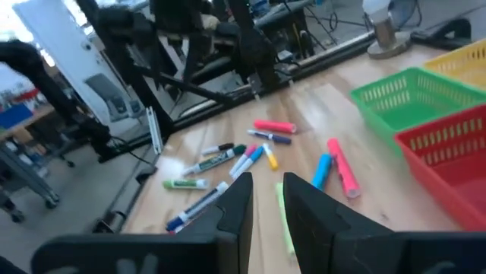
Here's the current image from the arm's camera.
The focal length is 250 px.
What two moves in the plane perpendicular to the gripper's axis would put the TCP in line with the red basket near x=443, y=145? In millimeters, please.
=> Go 222 mm to the right and 52 mm down.
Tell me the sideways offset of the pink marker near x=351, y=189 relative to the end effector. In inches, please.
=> My estimate is 4.8 in to the right.
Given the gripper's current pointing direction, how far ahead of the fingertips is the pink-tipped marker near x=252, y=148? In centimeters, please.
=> Approximately 36.7 cm.
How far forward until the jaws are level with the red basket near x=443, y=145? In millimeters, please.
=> 169 mm from the fingertips.
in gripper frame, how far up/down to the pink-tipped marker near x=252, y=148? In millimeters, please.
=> The gripper should go 139 mm down.
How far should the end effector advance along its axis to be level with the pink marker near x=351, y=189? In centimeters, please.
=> Approx. 16.5 cm.
